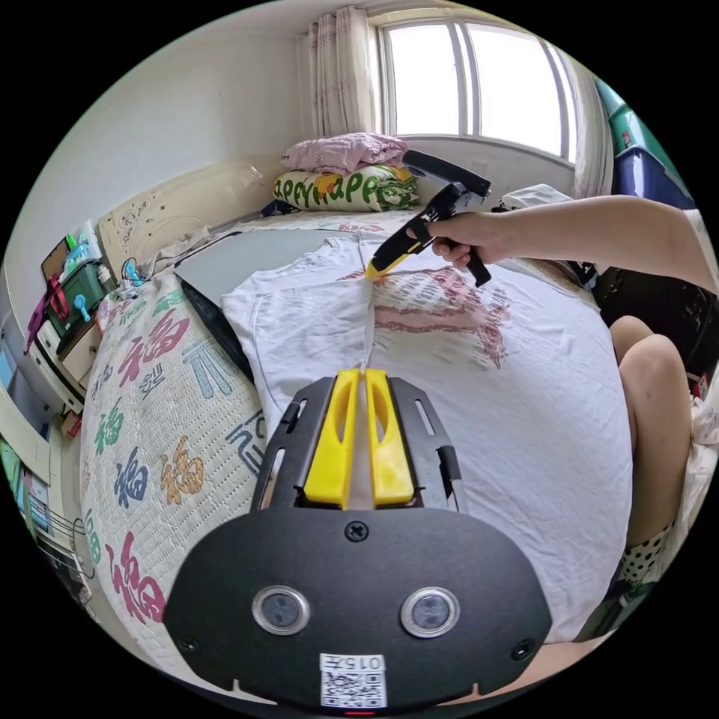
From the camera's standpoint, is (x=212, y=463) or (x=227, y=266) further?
(x=227, y=266)

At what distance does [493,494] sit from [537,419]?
12.9 centimetres

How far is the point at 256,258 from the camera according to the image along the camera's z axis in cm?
80.2

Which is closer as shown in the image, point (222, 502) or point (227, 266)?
point (222, 502)

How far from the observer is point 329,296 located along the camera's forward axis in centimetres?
49.2

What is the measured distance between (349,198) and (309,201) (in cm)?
55.4

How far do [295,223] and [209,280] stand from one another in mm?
1031

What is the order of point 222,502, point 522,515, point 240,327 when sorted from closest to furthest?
point 522,515 → point 222,502 → point 240,327

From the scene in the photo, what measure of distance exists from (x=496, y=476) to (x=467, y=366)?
0.163 metres

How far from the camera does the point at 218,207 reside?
5.914 ft

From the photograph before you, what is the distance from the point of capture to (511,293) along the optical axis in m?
0.438

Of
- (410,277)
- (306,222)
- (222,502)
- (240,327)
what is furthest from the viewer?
(306,222)

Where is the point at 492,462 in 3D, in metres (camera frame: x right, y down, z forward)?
(0.157, 0.112, 0.210)

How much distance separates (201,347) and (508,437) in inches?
26.13

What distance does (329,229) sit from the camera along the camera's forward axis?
3.580 feet

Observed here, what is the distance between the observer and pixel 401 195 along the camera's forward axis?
5.624 ft

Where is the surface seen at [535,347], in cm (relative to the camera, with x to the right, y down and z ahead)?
(32.4, -3.8, 31.2)

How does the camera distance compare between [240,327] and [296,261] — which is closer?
[240,327]

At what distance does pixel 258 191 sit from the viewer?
2052mm

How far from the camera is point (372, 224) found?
117.3 cm

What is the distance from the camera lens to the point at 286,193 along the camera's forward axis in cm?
187.7

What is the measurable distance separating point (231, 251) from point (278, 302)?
945 mm

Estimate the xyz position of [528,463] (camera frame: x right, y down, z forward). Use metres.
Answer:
(0.211, 0.120, 0.201)
